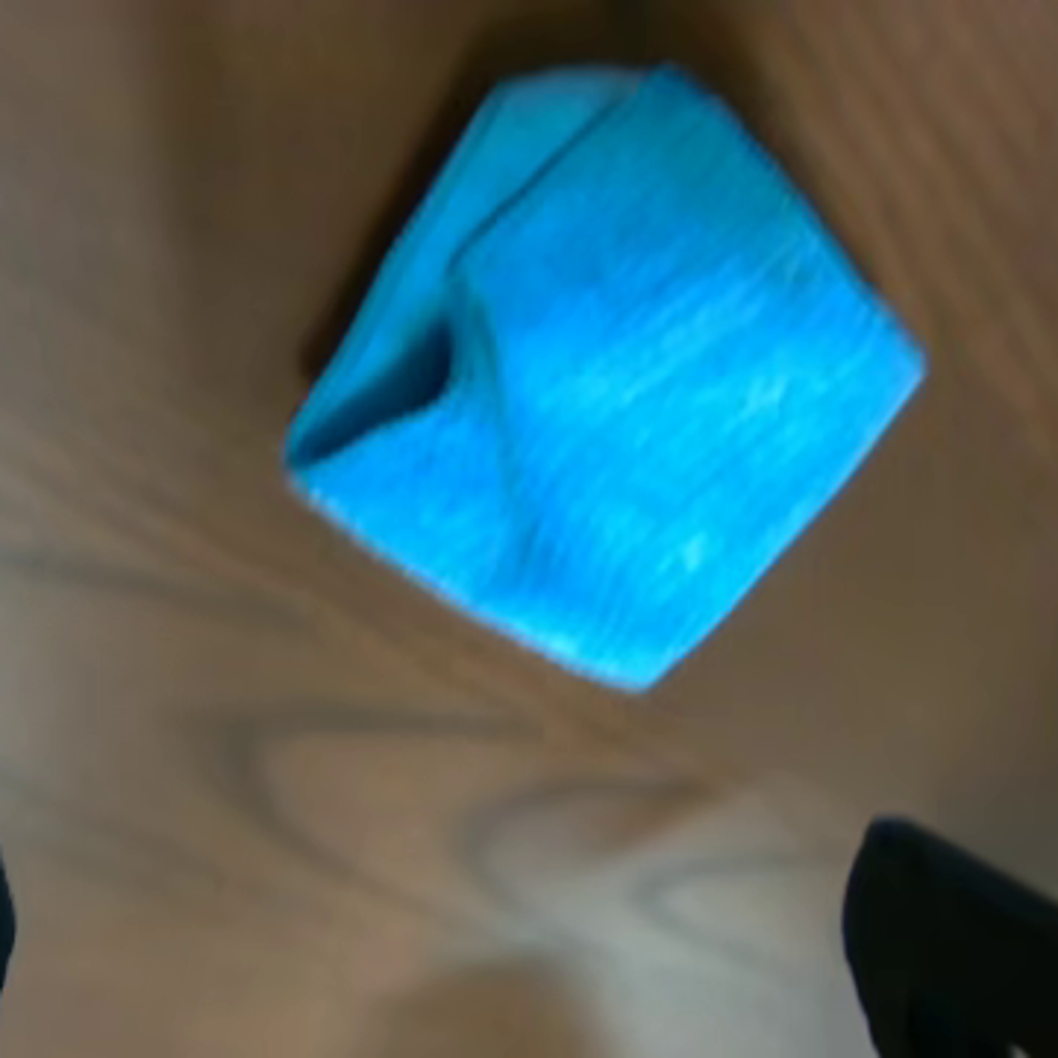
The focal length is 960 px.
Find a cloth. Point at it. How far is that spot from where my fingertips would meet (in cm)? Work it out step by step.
Where the fingertips would meet: pixel (400, 869), depth ≈ 9.5 cm
Cloth: pixel (621, 377), depth ≈ 23.4 cm
Ahead = object depth - fingertip depth = 23.4 - 9.5 = 13.9 cm
Right of the fingertips ≈ 5.3 cm
Down from the fingertips ≈ -7.1 cm
Total distance = sqrt(ahead^2 + right^2 + down^2) = sqrt(13.9^2 + 5.3^2 + (-7.1)^2) = 16.5 cm
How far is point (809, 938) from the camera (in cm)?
42.5
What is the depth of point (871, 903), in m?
0.090
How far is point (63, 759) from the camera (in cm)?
25.5
